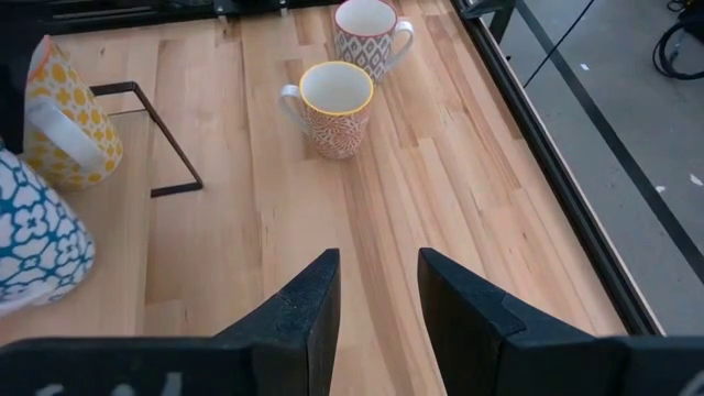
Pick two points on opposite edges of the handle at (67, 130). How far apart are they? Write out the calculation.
Actual span ≈ 1.7 cm
Endpoints: (55, 144), (74, 123)
Span in the image = √((74 − 55)² + (144 − 123)²) = 28 px
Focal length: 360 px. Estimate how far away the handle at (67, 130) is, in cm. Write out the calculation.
Distance from the camera = focal length × actual span / span in the image = 360 × 1.7 / 28 = 21.9 cm
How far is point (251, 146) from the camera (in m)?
0.503
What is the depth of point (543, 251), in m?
0.442
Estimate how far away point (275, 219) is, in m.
0.451
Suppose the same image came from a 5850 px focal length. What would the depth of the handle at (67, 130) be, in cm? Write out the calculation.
Distance from the camera = focal length × actual span / span in the image = 5850 × 1.7 / 28 = 355.2 cm
